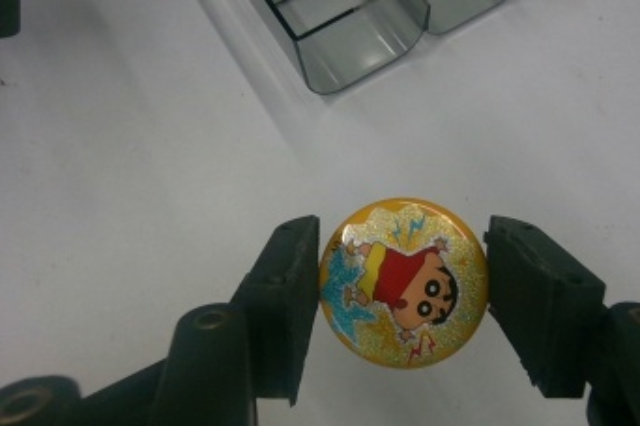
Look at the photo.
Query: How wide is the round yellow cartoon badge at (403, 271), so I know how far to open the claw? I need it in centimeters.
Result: My estimate is 3.6 centimeters.
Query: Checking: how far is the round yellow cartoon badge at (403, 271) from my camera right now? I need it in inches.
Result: 3.4 inches from the camera.
